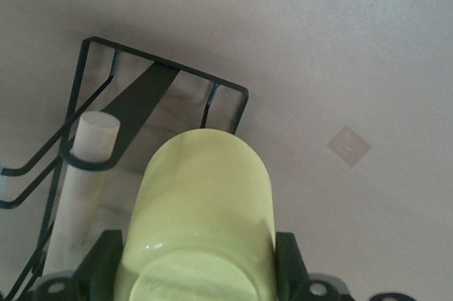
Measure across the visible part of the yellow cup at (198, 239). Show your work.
Physical size ≈ 5.5 cm
Opposite edges: (126, 239), (275, 239)
Size in the image = 275 − 126 = 149 px
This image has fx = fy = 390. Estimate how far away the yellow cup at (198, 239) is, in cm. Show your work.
Distance from the camera = focal length × physical size / size in the image = 390 × 5.5 / 149 = 14.4 cm
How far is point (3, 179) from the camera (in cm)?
16.6
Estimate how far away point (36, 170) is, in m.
0.332
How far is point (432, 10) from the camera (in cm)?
28.2
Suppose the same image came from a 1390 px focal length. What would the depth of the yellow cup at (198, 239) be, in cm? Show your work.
Distance from the camera = focal length × physical size / size in the image = 1390 × 5.5 / 149 = 51.3 cm
